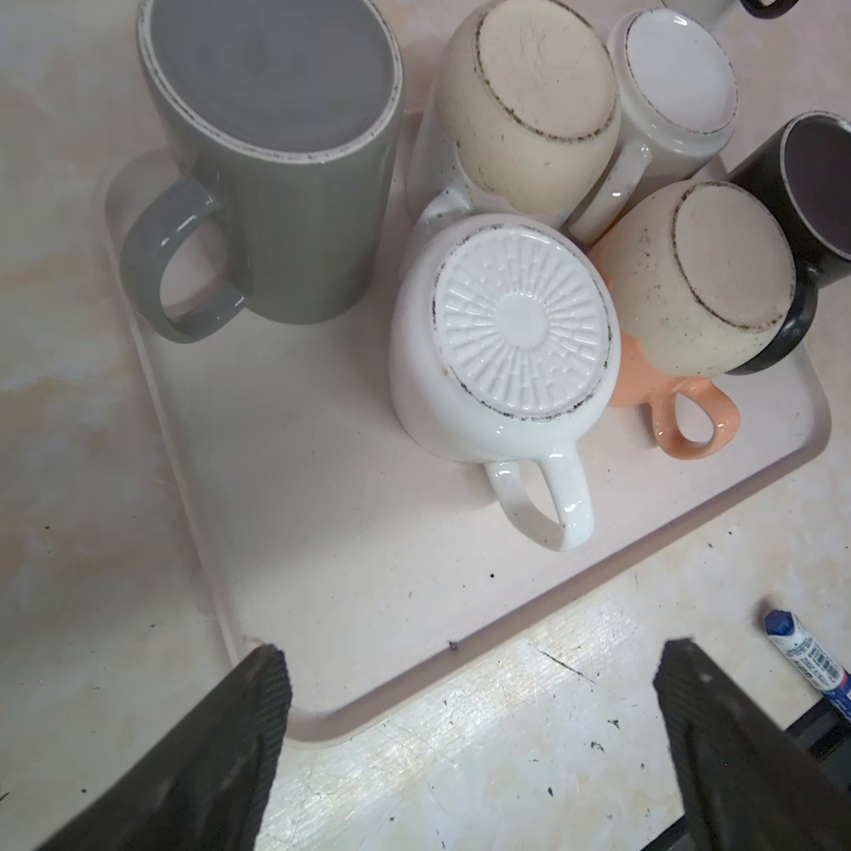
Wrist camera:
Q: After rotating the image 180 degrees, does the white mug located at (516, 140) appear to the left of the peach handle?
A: no
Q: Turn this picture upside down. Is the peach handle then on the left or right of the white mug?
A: left
